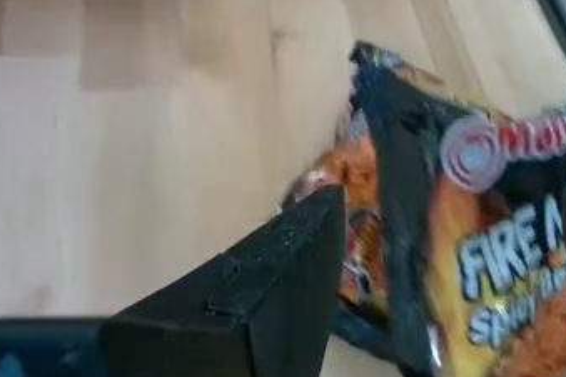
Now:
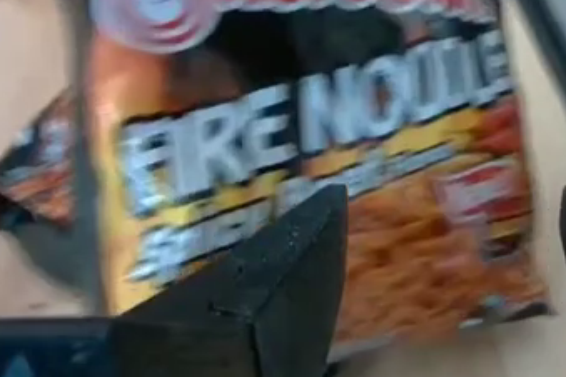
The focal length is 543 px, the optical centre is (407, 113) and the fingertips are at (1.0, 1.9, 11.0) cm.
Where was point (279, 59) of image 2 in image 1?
[534, 188]
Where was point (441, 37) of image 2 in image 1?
out of view
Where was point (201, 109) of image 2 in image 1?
[493, 225]
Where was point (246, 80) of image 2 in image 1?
[513, 203]
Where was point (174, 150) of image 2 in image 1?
[487, 256]
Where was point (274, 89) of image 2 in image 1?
[529, 207]
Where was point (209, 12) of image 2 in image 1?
[503, 162]
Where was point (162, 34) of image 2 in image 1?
[478, 178]
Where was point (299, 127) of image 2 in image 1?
[545, 232]
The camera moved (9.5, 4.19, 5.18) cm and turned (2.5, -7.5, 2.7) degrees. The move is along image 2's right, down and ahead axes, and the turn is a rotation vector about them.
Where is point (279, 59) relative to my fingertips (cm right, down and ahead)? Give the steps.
In image 1: (534, 188)
Lens distortion: small
With the camera's turn undone = (534, 188) rotated by (-2.5, 7.5, -2.7) degrees = (617, 208)
Disparity in x = 617 - 279 = 338 px
Pixels from centre = 617 - 407 = 210 px
Depth = (focal length × move right - pixels from centre × move ahead) / disparity = (543 × 9.5 - 210 × 5.18) / 338 = (5158.5 - 1087.8) / 338 = 4070.7 / 338 = 12.0 cm
Right of the camera = (x - centre x) × depth / focal length = (279 - 407) × 12.0 / 543 = -2.8 cm
Down from the camera = (y - centre y) × depth / focal length = (59 - 113) × 12.0 / 543 = -1.2 cm
From the fingertips = (right, down, depth) - fingertips = (-2.8, -1.2, 12.0) - (1.0, 1.9, 11.0) = (-3.8, -3.1, 1.0) cm
Would closing now pinch that exact spot? no
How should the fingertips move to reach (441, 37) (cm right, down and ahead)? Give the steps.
In image 1: out of view, so can't triangulate
Depth by eye ≈ 13.6 cm
Right of the camera = (x - centre x) × depth / focal length = (441 - 407) × 13.6 / 543 = 0.9 cm
Down from the camera = (y - centre y) × depth / focal length = (37 - 113) × 13.6 / 543 = -1.9 cm
From the fingertips = (right, down, depth) - fingertips = (0.9, -1.9, 13.6) - (1.0, 1.9, 11.0) = (-0.1, -3.8, 2.6) cm
Would closing now pinch that exact spot? no
